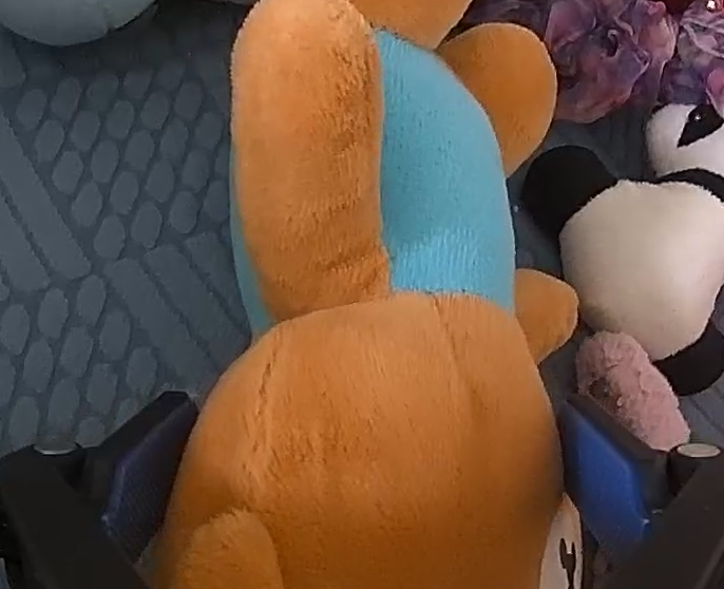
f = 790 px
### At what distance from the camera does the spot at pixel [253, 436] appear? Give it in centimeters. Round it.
12 centimeters.

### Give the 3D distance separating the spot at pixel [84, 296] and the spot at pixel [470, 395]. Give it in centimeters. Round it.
14 centimeters.

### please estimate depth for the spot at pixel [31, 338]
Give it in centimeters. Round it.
21 centimeters.

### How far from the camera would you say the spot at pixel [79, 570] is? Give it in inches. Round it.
3 inches.

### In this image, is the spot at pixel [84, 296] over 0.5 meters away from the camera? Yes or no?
No.

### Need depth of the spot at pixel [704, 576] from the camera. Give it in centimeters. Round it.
7 centimeters.

